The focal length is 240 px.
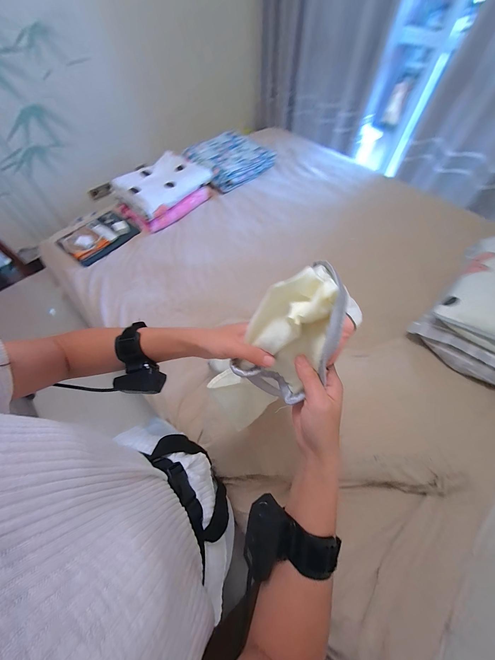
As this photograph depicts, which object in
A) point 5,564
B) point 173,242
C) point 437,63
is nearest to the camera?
point 5,564

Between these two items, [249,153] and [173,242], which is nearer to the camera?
[173,242]

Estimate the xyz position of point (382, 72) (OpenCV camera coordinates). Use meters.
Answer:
(0.779, -1.482, 1.370)

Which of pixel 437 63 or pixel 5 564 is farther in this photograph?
pixel 437 63

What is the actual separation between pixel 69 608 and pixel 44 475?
0.08m

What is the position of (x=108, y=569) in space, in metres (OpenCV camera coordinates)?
(-0.093, 0.160, 0.159)

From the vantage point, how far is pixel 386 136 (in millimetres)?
2105

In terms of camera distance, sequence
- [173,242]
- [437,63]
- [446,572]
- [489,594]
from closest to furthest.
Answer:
[489,594] < [446,572] < [173,242] < [437,63]

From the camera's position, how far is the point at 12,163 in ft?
4.53

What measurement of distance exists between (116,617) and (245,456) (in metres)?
0.55

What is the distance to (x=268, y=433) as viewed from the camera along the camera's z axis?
647 mm

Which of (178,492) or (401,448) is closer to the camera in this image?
(178,492)

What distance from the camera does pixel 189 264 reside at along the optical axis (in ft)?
3.79

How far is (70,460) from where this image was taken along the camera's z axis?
200mm

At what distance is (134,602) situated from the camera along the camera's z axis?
15.4cm

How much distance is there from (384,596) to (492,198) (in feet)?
6.19

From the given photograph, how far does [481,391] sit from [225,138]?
181.9cm

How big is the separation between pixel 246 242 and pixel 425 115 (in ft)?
4.64

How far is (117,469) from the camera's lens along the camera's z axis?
246 millimetres

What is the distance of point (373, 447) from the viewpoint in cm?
66.9

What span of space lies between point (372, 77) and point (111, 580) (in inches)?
87.54

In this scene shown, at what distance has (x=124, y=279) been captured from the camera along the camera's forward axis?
43.06 inches

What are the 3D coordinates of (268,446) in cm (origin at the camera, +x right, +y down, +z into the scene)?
(5.5, 31.2, 63.8)
